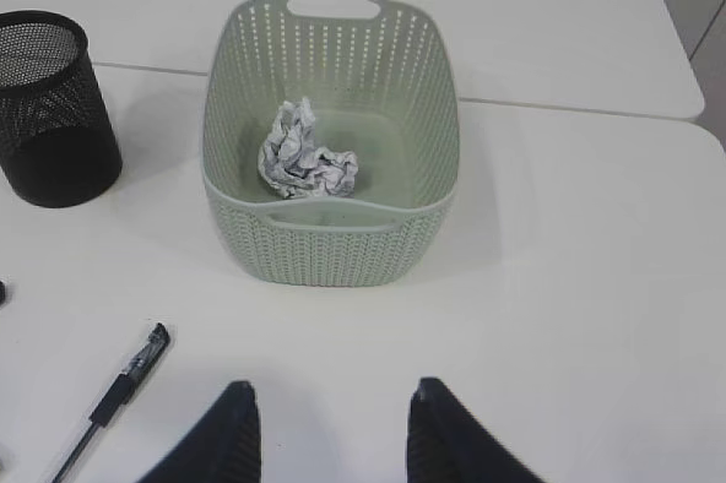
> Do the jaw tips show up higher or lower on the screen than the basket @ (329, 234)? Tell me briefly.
The jaw tips are lower in the picture.
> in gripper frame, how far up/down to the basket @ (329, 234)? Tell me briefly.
Move the gripper 1.8 in down.
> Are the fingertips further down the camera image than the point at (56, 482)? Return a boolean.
False.
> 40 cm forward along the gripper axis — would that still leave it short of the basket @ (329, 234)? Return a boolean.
false
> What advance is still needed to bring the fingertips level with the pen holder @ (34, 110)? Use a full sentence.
In the gripper's forward direction, the gap from the tips to the pen holder @ (34, 110) measures 10.9 in.
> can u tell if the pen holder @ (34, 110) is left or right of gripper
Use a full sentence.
Relative to my fingers, the pen holder @ (34, 110) is on my left.
